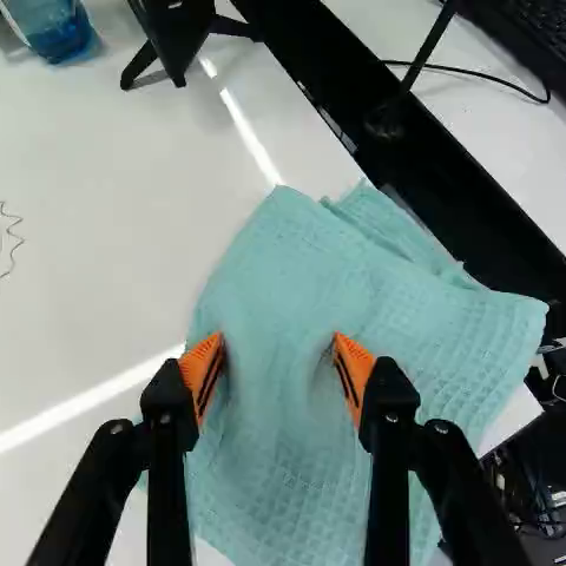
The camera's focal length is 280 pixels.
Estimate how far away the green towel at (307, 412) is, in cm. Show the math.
Real size ≈ 26.5 cm
Endpoints: (216, 547), (429, 235)
Size in pixels = √((429 − 216)² + (547 − 235)²) = 378 px
Distance from the camera = focal length × real size ÷ size in pixels = 280 × 26.5 ÷ 378 = 19.6 cm
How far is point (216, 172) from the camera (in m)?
0.254
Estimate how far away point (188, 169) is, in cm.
25.5
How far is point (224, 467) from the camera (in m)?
0.180
